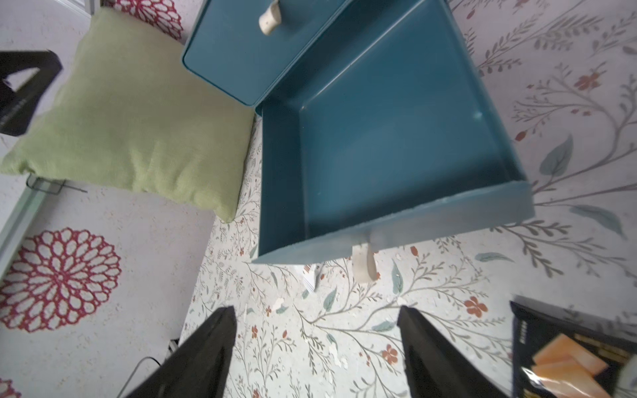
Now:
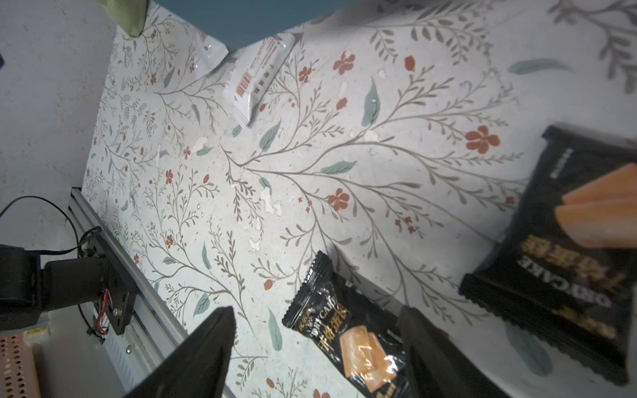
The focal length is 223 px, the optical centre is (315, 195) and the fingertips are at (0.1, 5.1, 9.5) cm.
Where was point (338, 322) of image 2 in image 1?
out of view
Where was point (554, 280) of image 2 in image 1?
out of view
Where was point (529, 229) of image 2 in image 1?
[523, 384]
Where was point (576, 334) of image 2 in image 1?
out of view
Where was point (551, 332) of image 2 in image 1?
out of view
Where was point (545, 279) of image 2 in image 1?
out of view
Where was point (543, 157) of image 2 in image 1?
[514, 324]
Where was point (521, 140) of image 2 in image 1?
[500, 308]
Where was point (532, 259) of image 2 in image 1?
out of view
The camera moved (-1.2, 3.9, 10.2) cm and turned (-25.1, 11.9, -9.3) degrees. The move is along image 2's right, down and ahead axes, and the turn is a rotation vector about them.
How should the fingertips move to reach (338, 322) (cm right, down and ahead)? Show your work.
Same point in image 1: out of view, so can't triangulate
Depth by eye ≈ 13.4 cm
Right of the camera ≈ 1.4 cm
Down from the camera ≈ 7.2 cm
From the fingertips = (right, down, depth) − fingertips = (1.4, 7.2, 13.4) − (0.1, 5.1, 9.5) = (1.3, 2.1, 3.9) cm
Between the fingers? no
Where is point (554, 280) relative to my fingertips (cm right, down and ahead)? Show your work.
Same point in image 1: out of view, so can't triangulate
Depth by eye ≈ 9.0 cm
Right of the camera ≈ 9.7 cm
Down from the camera ≈ 3.2 cm
From the fingertips = (right, down, depth) − fingertips = (9.7, 3.2, 9.0) − (0.1, 5.1, 9.5) = (9.6, -1.9, -0.5) cm
Between the fingers? no
